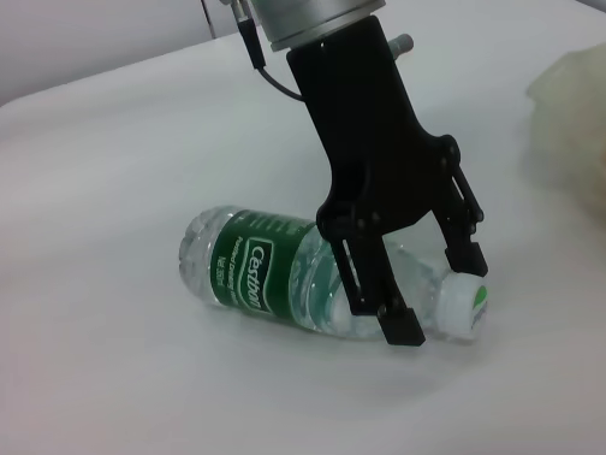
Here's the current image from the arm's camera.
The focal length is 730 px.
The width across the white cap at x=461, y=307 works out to 0.025 m.
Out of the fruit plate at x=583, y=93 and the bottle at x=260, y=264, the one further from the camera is the fruit plate.
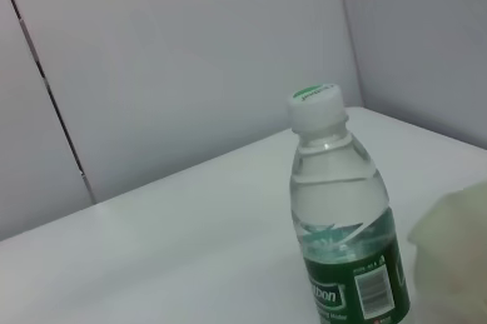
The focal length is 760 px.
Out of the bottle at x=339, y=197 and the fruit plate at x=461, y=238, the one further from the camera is the fruit plate.
